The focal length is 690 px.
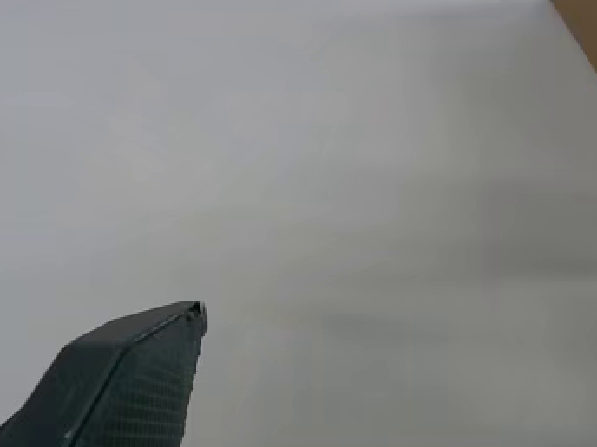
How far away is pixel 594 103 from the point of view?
19.7 centimetres

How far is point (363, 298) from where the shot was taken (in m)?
0.132

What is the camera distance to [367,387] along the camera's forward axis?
0.368 ft

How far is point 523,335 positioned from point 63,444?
0.278ft

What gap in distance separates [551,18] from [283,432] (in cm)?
20.6

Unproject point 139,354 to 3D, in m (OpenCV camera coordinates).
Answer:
(-0.018, 0.015, 0.079)

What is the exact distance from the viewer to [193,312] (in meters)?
0.096

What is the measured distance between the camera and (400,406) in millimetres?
109

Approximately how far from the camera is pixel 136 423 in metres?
0.075

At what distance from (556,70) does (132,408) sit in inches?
7.23

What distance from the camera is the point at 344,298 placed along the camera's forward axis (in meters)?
0.132

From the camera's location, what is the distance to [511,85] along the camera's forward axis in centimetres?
20.5

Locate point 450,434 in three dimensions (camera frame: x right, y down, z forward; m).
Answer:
(0.024, 0.033, 0.105)

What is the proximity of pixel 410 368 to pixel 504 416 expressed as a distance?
0.060 ft

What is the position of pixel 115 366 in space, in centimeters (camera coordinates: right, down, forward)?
(-1.9, 1.5, 7.3)

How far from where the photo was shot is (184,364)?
91mm

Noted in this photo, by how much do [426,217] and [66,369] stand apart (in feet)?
0.320
